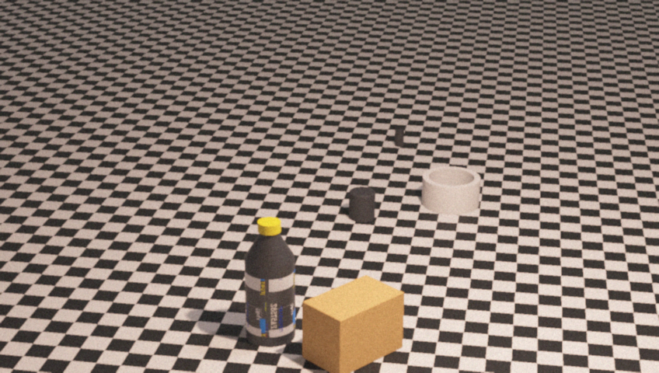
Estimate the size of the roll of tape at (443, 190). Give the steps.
Actual size ≈ 9.3 cm
Endpoints: (422, 190), (479, 190)
Size in pixels = 479 - 422 = 57 px
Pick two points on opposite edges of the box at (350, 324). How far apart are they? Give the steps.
Actual size ≈ 13.4 cm
Endpoints: (302, 324), (402, 324)
Size in pixels = 402 - 302 = 100 px
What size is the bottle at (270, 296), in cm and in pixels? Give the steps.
Actual size ≈ 17.4 cm
Endpoints: (270, 217), (270, 346)
Size in pixels = 346 - 217 = 129 px
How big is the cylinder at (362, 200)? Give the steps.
Actual size ≈ 5.7 cm
Endpoints: (362, 186), (362, 221)
Size in pixels = 221 - 186 = 35 px
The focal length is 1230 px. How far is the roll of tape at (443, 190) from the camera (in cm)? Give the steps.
Depth = focal length × actual size / size in pixels = 1230 × 9.3 / 57 = 200.7 cm
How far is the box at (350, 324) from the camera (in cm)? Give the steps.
Depth = focal length × actual size / size in pixels = 1230 × 13.4 / 100 = 164.8 cm
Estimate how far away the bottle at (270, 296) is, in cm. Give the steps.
Depth = focal length × actual size / size in pixels = 1230 × 17.4 / 129 = 165.9 cm
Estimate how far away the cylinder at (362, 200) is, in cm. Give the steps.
Depth = focal length × actual size / size in pixels = 1230 × 5.7 / 35 = 200.3 cm
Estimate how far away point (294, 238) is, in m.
1.94
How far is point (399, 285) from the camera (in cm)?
179.0
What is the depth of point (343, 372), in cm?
155.4
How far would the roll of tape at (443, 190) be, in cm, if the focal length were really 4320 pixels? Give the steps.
Depth = focal length × actual size / size in pixels = 4320 × 9.3 / 57 = 704.8 cm
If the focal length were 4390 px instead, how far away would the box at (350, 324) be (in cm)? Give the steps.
Depth = focal length × actual size / size in pixels = 4390 × 13.4 / 100 = 588.3 cm
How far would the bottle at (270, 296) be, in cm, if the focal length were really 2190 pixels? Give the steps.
Depth = focal length × actual size / size in pixels = 2190 × 17.4 / 129 = 295.4 cm
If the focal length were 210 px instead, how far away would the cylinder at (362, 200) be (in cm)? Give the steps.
Depth = focal length × actual size / size in pixels = 210 × 5.7 / 35 = 34.2 cm
